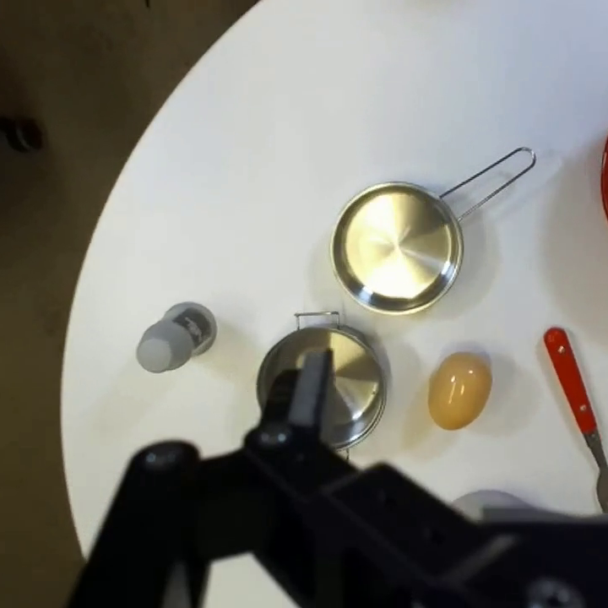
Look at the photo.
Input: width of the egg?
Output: 1.9 in
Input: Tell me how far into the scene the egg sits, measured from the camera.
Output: 19.2 in
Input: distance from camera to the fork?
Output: 19.4 in
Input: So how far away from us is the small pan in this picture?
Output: 19.3 in
